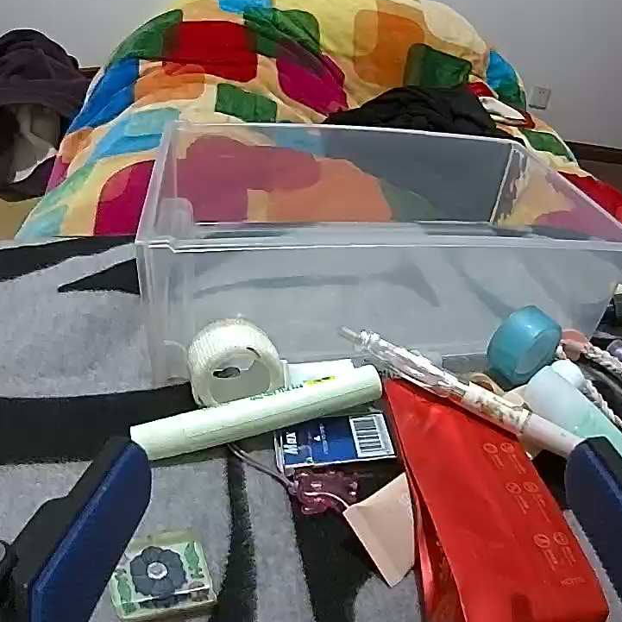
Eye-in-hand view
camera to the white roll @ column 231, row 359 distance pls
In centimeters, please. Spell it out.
twenty-one centimetres

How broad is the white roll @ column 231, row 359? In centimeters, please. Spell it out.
four centimetres

